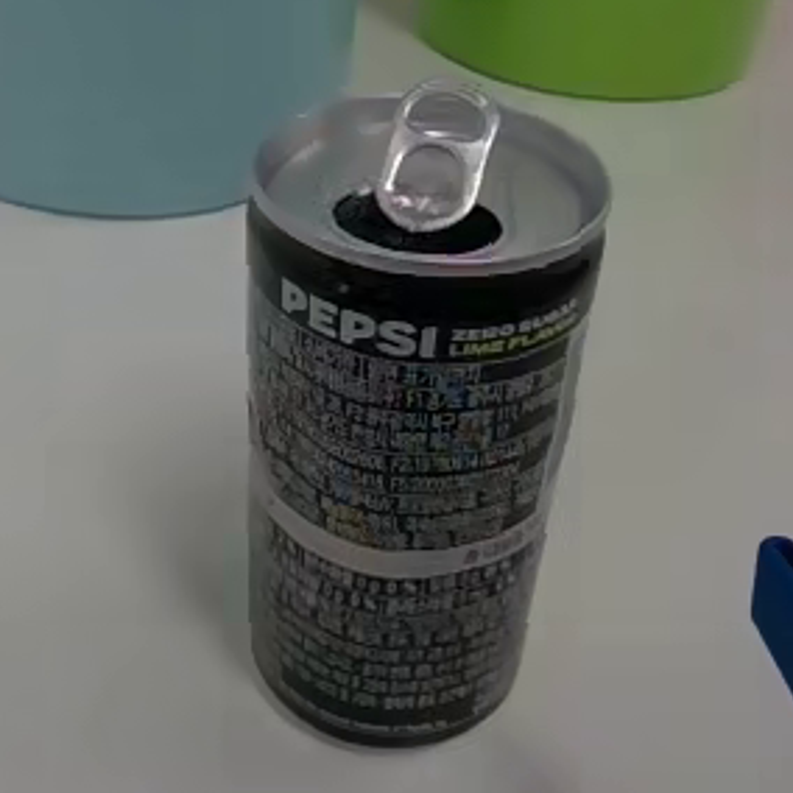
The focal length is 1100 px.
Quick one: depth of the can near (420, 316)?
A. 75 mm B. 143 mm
B

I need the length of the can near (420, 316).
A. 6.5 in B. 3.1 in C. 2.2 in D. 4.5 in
D

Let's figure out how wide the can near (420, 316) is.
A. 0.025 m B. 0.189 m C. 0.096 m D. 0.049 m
D

